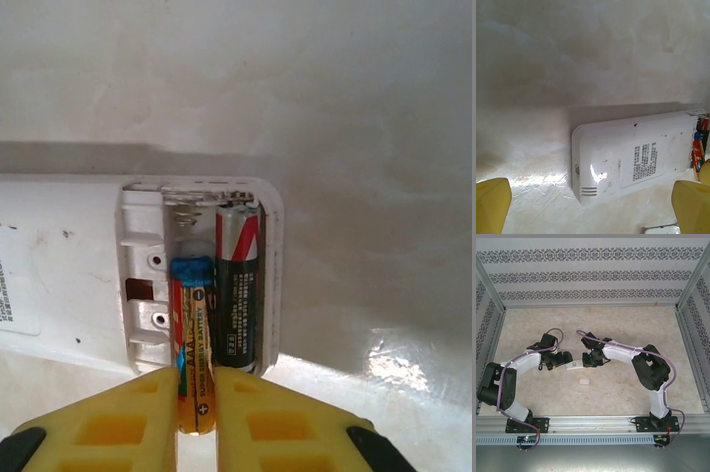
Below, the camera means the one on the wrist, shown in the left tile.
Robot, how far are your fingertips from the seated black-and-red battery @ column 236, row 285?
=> 27mm
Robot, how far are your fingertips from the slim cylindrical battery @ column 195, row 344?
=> 11mm
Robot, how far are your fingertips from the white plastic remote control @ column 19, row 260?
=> 56mm
